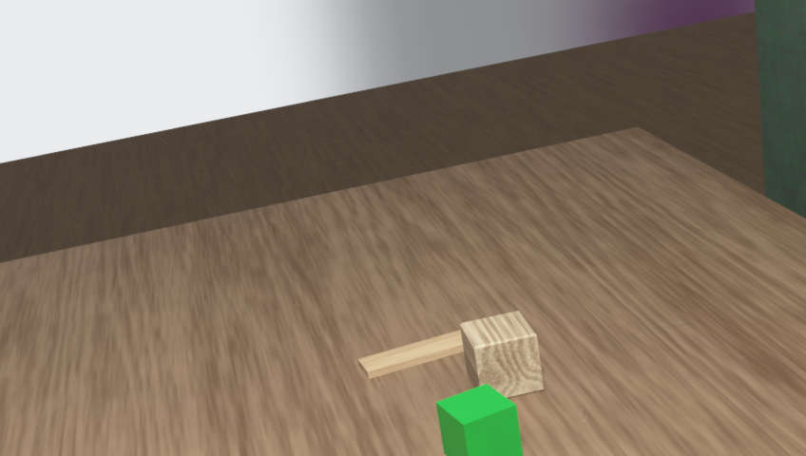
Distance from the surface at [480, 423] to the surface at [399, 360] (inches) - 6.6 inches
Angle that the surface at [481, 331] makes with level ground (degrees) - 0°
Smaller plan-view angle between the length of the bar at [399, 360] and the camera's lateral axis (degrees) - 19°
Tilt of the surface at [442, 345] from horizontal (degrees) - 1°
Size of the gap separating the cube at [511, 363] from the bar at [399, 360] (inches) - 1.6 inches
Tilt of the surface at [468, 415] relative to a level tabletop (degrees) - 0°
